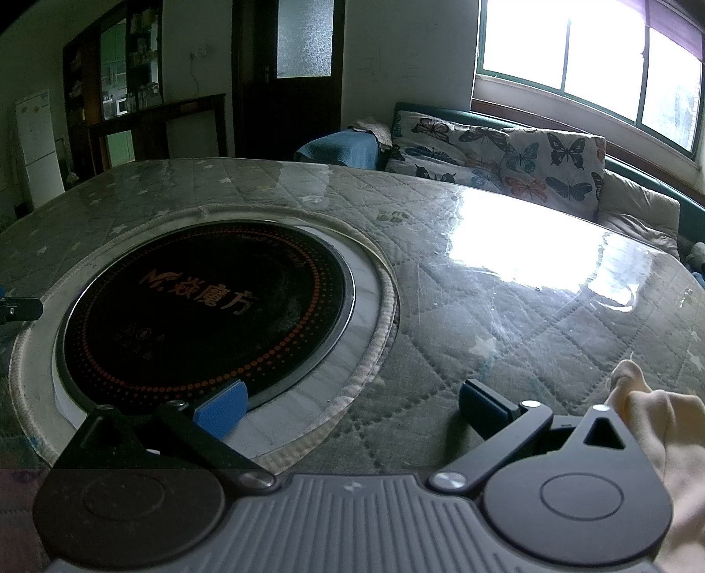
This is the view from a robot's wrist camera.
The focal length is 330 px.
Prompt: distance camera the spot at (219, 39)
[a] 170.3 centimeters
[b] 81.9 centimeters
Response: a

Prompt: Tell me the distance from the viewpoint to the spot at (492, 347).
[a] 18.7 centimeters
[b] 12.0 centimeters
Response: a

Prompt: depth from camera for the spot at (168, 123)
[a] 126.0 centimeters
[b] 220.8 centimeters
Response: b

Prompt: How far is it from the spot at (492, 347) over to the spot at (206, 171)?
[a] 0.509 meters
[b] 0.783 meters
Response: a

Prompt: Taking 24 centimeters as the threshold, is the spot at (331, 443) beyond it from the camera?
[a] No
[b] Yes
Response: a

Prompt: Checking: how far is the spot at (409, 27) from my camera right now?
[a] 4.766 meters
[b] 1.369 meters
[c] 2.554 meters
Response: b

